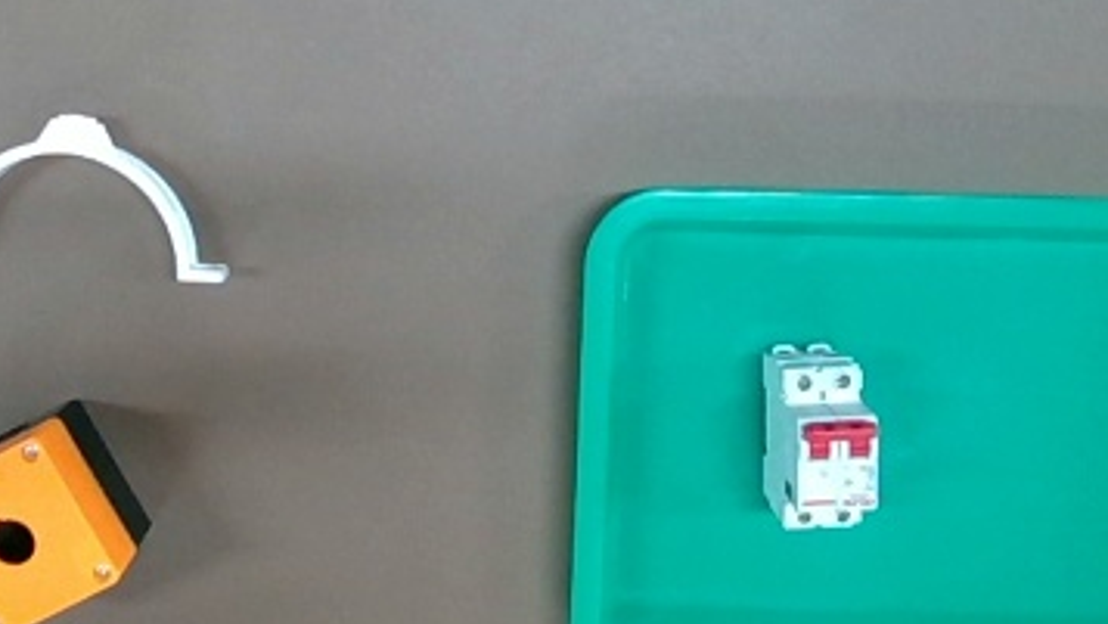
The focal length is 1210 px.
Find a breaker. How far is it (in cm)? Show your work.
Position in the image: (824, 436)
Edge pixels: (822, 346), (822, 526)
Span in the image = 526 - 346 = 180 px
Real span: about 8.2 cm
Distance = focal length * real span / span in the image = 1210 * 8.2 / 180 = 55.1 cm
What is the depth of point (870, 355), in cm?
58.7
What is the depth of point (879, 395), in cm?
59.0
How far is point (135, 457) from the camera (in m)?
0.605
